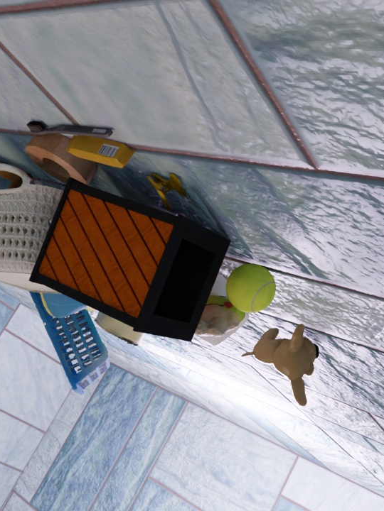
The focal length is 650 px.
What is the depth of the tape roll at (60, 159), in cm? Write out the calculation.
Opposite edges: (32, 135), (91, 180)
Physical size across the view ≈ 9.7 cm
Size in the image = sqrt((91 - 32)^2 + (180 - 135)^2) = 74 px
Depth = focal length * physical size / size in the image = 650 * 9.7 / 74 = 85.2 cm
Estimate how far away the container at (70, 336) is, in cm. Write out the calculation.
Opposite edges: (38, 292), (83, 393)
Physical size across the view ≈ 22.5 cm
Size in the image = sqrt((83 - 38)^2 + (393 - 292)^2) = 111 px
Depth = focal length * physical size / size in the image = 650 * 22.5 / 111 = 131.8 cm
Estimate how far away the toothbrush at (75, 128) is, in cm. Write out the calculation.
Opposite edges: (27, 126), (113, 131)
Physical size across the view ≈ 10.3 cm
Size in the image = sqrt((113 - 27)^2 + (131 - 126)^2) = 86 px
Depth = focal length * physical size / size in the image = 650 * 10.3 / 86 = 77.8 cm
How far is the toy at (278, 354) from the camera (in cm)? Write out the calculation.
Opposite edges: (243, 353), (305, 405)
Physical size across the view ≈ 13.1 cm
Size in the image = sqrt((305 - 243)^2 + (405 - 353)^2) = 81 px
Depth = focal length * physical size / size in the image = 650 * 13.1 / 81 = 105.1 cm
